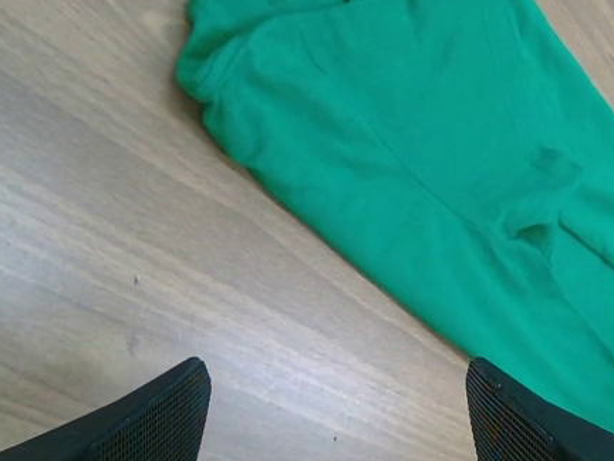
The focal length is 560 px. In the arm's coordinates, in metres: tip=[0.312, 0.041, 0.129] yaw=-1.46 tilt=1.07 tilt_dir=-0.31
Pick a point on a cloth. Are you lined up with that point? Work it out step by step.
Cloth: pixel (400, 93)
Spot straight below the gripper: (181, 348)
Error right in the image ~ 0.117 m
Error up in the image ~ 0.138 m
Image right, in the arm's axes = (cos(yaw), sin(yaw)) = (cos(-1.46), sin(-1.46)) = (0.111, -0.994)
Image up, in the arm's axes = (-sin(yaw), cos(yaw)) = (0.994, 0.111)
Move = error right * image right + error up * image up = 0.117 * (0.111, -0.994) + 0.138 * (0.994, 0.111) = (0.150, -0.101) m
New position = tip + move = (0.312, 0.041) + (0.150, -0.101) = (0.462, -0.060) m
Length of the move = sqrt(0.150**2 + (-0.101)**2) = 0.181 m
Lined up (within 0.02 m)? 0.181 >= 0.02, so no
